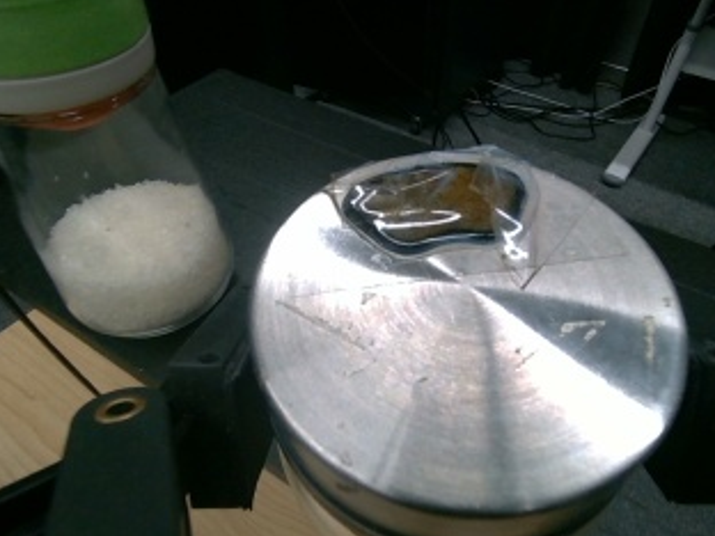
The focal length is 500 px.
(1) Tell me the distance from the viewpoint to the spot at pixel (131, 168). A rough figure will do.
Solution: Approximately 15 cm.
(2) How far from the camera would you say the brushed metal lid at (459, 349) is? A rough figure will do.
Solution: Approximately 7 cm.
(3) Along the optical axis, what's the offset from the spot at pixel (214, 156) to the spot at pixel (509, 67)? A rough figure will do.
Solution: Approximately 187 cm.
